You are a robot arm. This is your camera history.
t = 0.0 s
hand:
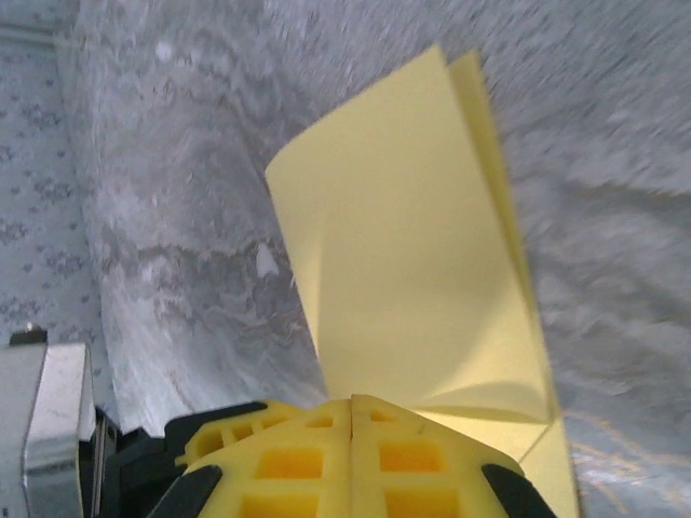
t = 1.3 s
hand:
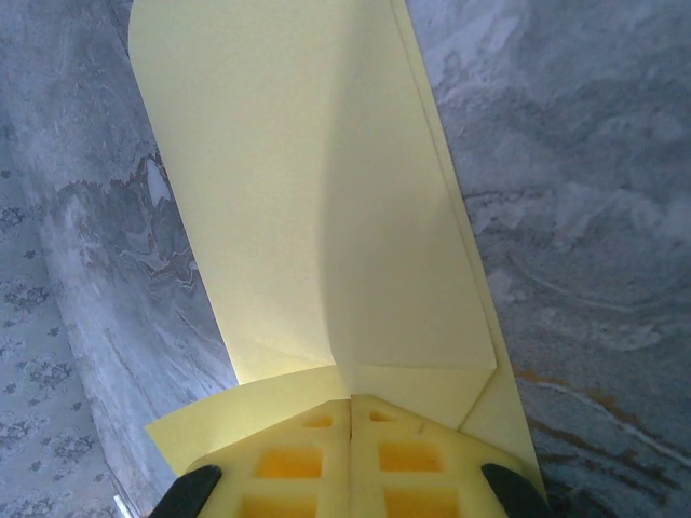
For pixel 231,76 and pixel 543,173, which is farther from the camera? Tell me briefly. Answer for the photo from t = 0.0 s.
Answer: Looks like pixel 231,76.
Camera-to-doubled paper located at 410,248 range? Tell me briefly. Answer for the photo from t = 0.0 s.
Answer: Somewhere near 0.136 metres.
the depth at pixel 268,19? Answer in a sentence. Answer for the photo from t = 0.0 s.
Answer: The depth is 0.182 metres.
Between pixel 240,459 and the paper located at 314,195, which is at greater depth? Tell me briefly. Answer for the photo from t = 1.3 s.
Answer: Farther: the paper located at 314,195
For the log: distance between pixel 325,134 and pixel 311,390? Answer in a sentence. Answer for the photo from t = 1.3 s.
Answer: I get 0.062 metres.
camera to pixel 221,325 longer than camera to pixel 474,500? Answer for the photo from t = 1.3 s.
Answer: yes
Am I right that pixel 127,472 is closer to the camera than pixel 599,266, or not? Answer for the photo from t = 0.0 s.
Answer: no
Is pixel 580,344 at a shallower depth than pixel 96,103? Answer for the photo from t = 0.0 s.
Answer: yes
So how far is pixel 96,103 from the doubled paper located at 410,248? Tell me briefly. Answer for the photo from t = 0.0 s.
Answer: Around 0.477 metres, point to point.
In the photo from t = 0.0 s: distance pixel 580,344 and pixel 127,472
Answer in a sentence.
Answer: It comes to 0.148 metres.
